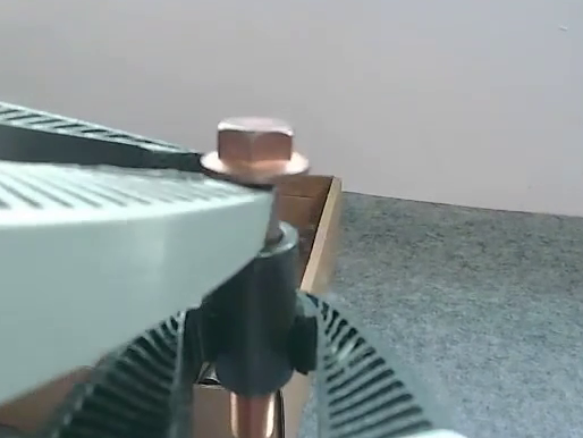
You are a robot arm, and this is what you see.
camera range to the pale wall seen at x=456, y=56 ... 40 centimetres.
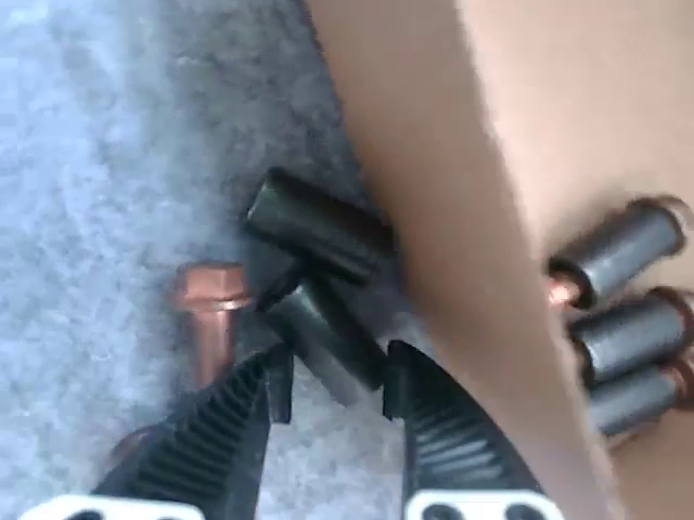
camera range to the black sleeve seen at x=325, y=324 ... 11 centimetres.
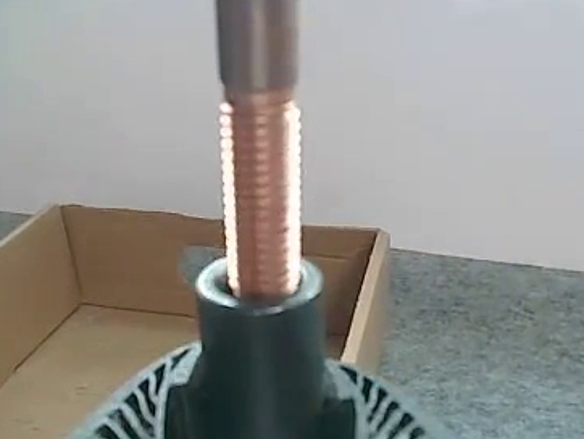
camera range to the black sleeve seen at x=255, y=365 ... 10 centimetres.
